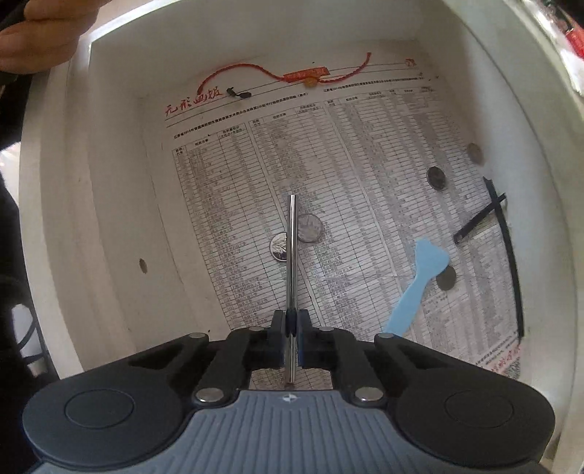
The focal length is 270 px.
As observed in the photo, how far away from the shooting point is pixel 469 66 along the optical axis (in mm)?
147

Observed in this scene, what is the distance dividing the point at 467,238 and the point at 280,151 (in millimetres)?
143

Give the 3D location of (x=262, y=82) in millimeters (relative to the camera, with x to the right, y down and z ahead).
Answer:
(-19, -119, 163)

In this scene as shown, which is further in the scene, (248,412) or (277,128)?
(277,128)

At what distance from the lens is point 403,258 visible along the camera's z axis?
0.535 ft

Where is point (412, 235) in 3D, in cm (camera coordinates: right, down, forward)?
(8.0, -1.1, 16.4)

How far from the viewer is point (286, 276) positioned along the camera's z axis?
0.520 feet

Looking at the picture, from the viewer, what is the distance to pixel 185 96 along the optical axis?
159mm

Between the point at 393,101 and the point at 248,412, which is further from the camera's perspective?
the point at 393,101

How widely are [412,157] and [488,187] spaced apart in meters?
0.075

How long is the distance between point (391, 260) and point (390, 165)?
63 mm

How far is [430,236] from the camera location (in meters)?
0.165

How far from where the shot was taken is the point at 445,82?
0.568 ft

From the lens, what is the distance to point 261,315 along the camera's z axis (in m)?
0.157

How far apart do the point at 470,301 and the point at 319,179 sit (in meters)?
0.138

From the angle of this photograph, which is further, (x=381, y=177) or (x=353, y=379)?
(x=381, y=177)

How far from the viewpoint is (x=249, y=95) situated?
0.162 metres

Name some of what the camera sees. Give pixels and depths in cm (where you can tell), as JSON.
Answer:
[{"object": "drawer", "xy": [110, 204]}, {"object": "thin metal rod", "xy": [293, 263], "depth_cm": 15.8}, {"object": "dark coin", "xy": [446, 278], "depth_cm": 16.3}, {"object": "printed sheet", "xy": [365, 182], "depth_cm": 16.4}]
